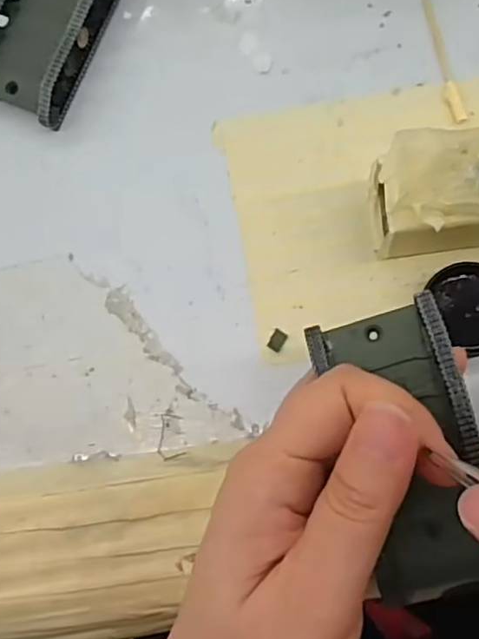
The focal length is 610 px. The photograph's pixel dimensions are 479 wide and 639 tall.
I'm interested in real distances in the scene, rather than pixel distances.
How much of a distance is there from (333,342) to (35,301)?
0.137 metres

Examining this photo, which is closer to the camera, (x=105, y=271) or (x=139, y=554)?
(x=139, y=554)

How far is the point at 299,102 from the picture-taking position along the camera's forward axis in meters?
0.266

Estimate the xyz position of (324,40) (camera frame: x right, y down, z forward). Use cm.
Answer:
(3.6, -11.9, 27.1)

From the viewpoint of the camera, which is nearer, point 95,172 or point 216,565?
point 216,565

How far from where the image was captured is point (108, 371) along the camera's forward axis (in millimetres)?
256

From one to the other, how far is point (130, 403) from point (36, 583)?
81mm

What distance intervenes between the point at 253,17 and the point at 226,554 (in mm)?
227

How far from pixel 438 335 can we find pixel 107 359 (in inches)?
5.40

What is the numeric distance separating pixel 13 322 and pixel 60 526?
0.090m

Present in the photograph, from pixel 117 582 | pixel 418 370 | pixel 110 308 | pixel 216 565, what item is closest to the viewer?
pixel 216 565

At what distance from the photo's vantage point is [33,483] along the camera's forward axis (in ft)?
0.816

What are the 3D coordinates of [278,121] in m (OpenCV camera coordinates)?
(0.017, -0.084, 0.266)

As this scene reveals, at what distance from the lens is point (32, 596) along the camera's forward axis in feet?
0.774

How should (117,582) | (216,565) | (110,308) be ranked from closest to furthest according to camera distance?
(216,565)
(117,582)
(110,308)

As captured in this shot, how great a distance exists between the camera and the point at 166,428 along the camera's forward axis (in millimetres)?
247

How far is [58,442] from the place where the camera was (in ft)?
0.828

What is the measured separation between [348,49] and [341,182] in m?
0.059

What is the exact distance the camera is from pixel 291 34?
0.896ft

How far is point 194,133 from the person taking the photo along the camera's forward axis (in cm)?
27.0

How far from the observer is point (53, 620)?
0.237 m

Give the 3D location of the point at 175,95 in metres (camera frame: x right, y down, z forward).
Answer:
(-0.028, -0.097, 0.275)

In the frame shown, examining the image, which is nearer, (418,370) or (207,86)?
(418,370)
